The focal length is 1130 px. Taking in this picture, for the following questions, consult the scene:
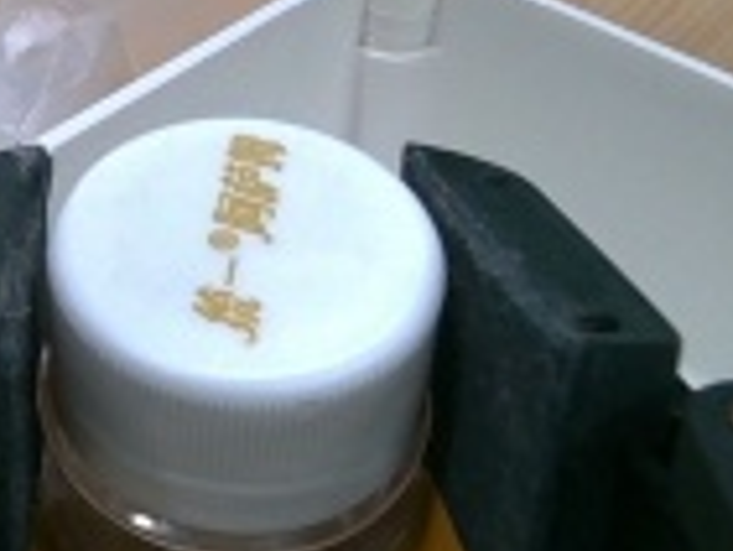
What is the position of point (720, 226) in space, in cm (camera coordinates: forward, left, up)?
(28.4, -7.9, 1.2)

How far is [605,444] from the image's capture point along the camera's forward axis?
0.08 metres

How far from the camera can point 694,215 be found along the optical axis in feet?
0.94

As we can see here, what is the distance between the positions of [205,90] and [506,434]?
186mm

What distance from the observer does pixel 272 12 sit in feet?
0.87

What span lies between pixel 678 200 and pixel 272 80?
0.323 ft

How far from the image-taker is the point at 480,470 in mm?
85

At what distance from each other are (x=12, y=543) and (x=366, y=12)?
0.24m

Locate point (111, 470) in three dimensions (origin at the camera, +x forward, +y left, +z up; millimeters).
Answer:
(77, 17, -13)

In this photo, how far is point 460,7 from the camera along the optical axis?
0.966 ft

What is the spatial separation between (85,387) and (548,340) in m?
0.03

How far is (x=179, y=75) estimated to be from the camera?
0.24 m

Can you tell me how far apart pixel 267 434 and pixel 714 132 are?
22.1 centimetres

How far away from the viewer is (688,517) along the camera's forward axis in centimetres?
7.1

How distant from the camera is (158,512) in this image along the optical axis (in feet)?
0.25

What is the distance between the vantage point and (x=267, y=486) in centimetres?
7.6

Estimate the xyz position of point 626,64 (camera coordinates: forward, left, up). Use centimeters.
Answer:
(27.8, -5.8, 4.9)
